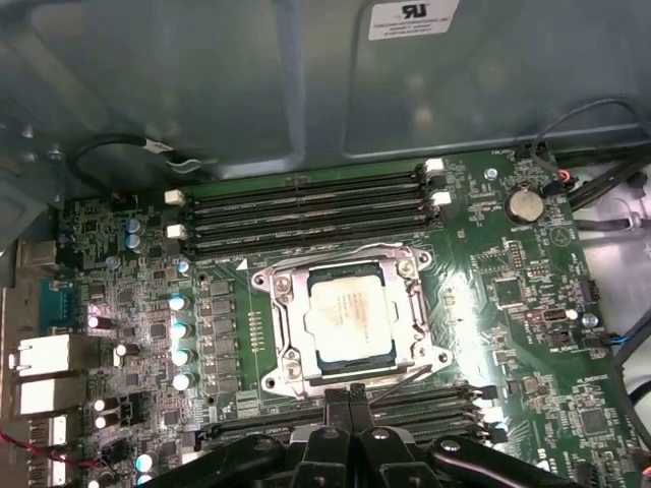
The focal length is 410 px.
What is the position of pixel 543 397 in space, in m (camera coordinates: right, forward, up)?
(0.119, 0.216, -0.081)

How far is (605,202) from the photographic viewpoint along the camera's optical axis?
0.263 meters

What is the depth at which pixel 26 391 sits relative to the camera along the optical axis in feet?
0.604

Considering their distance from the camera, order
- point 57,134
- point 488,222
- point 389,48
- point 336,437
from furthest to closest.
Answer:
point 488,222, point 57,134, point 389,48, point 336,437

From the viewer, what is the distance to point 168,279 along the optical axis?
0.226m

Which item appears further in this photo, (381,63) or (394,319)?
(394,319)

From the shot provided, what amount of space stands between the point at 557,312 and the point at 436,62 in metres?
0.148

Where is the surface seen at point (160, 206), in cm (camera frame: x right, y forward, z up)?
(-9.6, 23.8, 2.4)

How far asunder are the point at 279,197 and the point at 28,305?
141mm

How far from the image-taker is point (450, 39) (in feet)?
0.505

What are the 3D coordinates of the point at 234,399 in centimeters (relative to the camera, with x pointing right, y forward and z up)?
(-4.7, 21.2, -8.0)

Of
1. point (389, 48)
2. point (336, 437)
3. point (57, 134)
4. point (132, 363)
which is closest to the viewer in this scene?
point (336, 437)

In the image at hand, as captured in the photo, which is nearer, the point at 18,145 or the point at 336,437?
the point at 336,437

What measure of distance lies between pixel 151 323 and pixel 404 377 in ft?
0.461

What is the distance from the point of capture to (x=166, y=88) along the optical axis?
0.163 meters

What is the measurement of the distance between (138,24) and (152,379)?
168mm

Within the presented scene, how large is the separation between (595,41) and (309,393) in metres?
0.208

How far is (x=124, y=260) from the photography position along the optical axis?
0.229 metres

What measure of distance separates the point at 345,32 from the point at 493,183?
0.476 ft

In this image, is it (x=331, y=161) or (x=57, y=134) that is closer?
(x=57, y=134)

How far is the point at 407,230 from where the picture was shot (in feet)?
0.766

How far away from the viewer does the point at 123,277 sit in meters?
0.227

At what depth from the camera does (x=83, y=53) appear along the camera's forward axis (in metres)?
0.140
